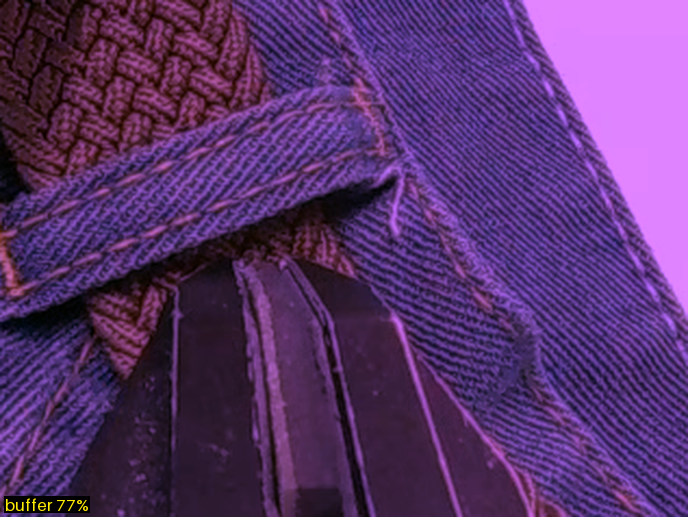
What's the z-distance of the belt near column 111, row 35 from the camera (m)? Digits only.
0.094
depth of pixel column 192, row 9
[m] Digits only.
0.097
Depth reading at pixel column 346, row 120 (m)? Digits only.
0.097
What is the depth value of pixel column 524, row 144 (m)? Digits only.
0.116
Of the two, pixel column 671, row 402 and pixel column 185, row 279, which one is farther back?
pixel column 671, row 402
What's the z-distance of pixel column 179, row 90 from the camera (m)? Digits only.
0.095
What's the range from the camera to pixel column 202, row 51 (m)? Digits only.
0.096
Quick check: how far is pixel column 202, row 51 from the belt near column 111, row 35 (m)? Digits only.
0.010
